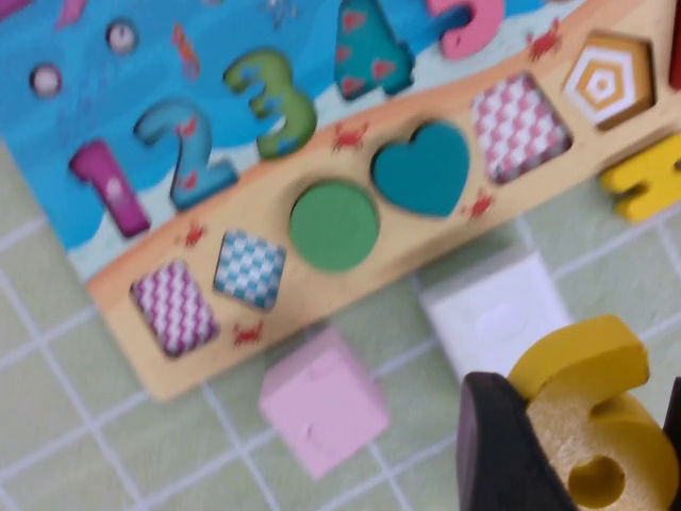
1. Point to a pink cube.
(324, 400)
2. What is the depth value of the teal heart, in cm? A rough figure will do.
The teal heart sits about 25 centimeters away.
3. Determine whether pixel (451, 163) or pixel (469, 485) is closer to the camera.
Pixel (469, 485) is in front.
4. Can the camera see the white cube right now?
yes
5. What's the camera depth reading for the green circle, in cm? A rough figure will do.
Its depth is about 25 centimeters.
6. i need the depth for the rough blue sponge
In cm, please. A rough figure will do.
There isn't a rough blue sponge in this view.
